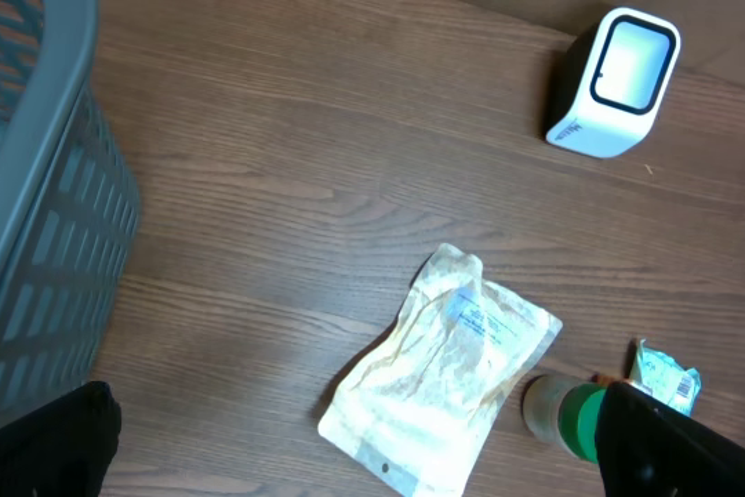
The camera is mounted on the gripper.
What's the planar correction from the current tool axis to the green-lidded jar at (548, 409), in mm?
Move the gripper 192 mm to the right and 235 mm down.
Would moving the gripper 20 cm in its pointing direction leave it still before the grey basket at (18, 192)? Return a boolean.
False
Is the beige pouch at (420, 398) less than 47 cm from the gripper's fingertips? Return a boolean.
True
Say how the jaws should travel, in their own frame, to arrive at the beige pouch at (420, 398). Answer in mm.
Using the gripper's own axes, the move from the fingertips to the beige pouch at (420, 398) is 77 mm to the right, 233 mm down and 240 mm forward.
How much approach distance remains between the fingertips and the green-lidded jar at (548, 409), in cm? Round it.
23 cm or so.
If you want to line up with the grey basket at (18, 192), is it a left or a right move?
Left.
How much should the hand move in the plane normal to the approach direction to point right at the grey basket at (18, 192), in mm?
Aligning the claw with the grey basket at (18, 192) in the tool frame takes 112 mm to the left and 21 mm up.
